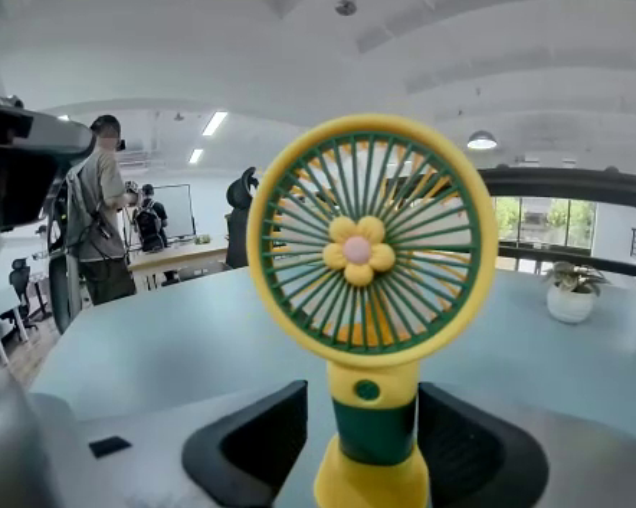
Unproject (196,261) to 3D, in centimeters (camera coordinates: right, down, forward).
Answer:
(-75.4, 3.4, 131.3)

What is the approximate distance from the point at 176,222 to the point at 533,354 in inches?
172.62

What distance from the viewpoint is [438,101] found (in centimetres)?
338.5

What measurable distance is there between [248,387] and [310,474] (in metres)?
0.094

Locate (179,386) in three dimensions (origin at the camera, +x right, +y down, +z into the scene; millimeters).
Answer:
(-142, 123, 180)

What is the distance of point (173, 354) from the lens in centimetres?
23.5

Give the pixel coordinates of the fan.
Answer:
(371, 242)

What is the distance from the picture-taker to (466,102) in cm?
313.5

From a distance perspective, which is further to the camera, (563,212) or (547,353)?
(563,212)

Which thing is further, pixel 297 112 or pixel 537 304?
pixel 297 112

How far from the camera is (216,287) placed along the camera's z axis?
0.493 meters

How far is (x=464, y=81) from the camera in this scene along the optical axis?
2.664 meters

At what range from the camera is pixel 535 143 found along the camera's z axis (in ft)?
10.240

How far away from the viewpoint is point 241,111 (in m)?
2.016

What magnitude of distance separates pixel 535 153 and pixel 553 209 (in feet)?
4.662

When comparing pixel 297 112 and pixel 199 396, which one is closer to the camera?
pixel 199 396

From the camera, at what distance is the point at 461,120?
367.7cm

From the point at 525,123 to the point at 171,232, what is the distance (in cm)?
705.2
